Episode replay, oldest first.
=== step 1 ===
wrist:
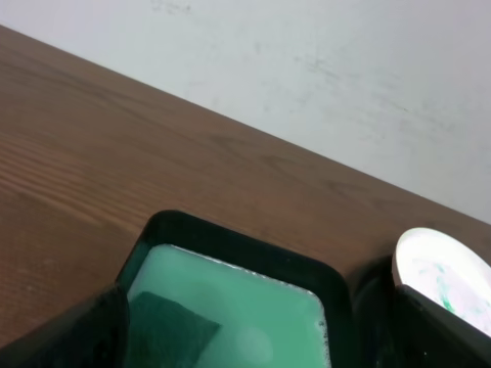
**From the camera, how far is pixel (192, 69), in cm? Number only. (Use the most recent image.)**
56.9

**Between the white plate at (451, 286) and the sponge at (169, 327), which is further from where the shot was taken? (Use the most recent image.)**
white plate

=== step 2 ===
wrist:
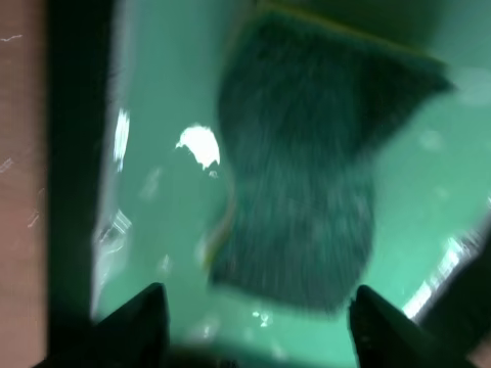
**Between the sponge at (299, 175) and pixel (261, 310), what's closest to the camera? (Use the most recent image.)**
sponge at (299, 175)

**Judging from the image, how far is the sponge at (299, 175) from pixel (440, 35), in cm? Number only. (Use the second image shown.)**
7.1

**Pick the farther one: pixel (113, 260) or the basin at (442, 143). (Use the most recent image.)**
pixel (113, 260)

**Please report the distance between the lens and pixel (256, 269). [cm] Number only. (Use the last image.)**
14.2

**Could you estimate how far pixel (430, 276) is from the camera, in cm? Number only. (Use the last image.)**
16.9

